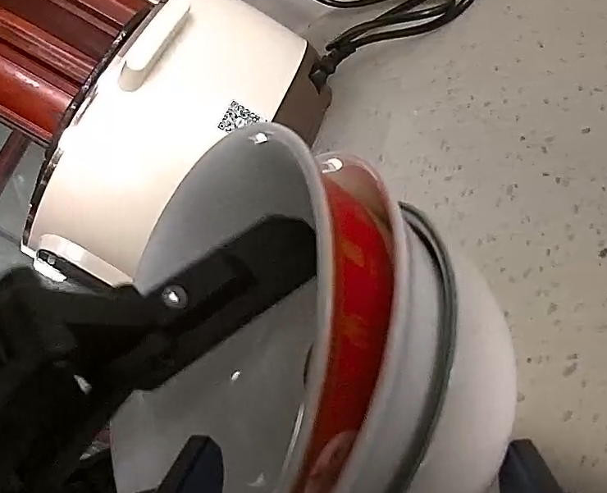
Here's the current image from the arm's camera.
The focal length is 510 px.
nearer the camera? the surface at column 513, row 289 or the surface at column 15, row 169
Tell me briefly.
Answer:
That would be the surface at column 513, row 289.
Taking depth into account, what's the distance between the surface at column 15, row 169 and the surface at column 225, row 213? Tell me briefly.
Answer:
It's about 0.56 m.
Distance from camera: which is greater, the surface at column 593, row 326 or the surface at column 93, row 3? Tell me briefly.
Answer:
That would be the surface at column 93, row 3.
